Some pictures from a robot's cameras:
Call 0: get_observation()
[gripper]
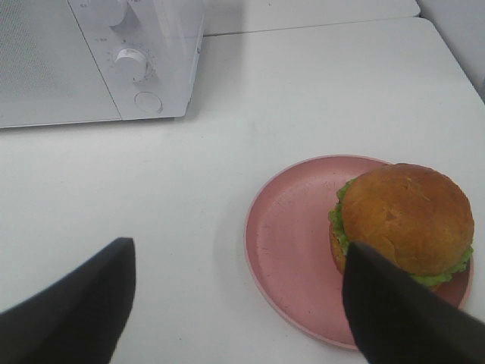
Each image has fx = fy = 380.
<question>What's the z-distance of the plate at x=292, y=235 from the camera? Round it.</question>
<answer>16 inches</answer>
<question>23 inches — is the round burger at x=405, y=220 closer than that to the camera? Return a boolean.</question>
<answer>true</answer>
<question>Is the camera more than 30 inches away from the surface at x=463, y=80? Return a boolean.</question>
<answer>false</answer>
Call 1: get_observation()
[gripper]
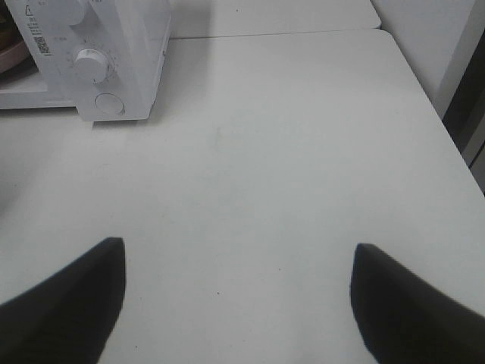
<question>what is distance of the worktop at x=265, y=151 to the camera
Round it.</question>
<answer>19 inches</answer>
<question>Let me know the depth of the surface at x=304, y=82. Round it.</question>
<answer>23 inches</answer>
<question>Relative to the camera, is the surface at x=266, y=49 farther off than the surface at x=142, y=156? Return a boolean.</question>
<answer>true</answer>
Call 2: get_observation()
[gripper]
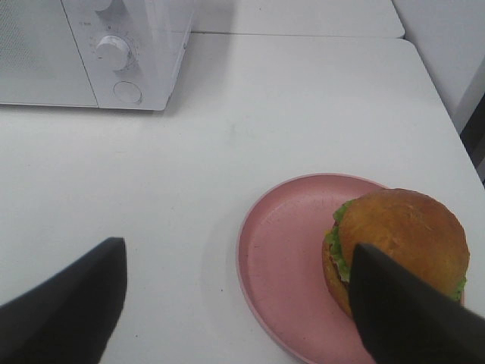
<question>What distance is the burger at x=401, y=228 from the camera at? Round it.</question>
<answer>12 inches</answer>
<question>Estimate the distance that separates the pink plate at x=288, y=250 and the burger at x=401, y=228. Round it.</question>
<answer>5 inches</answer>
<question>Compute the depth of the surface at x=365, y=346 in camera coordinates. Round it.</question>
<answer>4 inches</answer>
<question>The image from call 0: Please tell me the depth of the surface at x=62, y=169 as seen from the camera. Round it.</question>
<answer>20 inches</answer>
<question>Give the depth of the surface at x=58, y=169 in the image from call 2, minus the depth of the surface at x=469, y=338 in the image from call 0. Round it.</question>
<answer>16 inches</answer>
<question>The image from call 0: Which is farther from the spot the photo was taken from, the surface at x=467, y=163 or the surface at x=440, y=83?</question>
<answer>the surface at x=440, y=83</answer>
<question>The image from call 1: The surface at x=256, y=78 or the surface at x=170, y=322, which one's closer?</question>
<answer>the surface at x=170, y=322</answer>
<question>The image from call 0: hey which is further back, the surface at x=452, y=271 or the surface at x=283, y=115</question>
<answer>the surface at x=283, y=115</answer>
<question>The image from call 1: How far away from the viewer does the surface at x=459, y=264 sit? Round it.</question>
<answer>15 inches</answer>
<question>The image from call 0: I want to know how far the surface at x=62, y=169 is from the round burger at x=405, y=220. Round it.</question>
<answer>17 inches</answer>
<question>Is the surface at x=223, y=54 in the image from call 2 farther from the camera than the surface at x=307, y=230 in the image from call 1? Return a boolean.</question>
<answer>true</answer>
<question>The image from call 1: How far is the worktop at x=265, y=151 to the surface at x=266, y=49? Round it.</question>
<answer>10 inches</answer>
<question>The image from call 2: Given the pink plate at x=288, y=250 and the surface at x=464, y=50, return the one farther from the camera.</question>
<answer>the surface at x=464, y=50</answer>
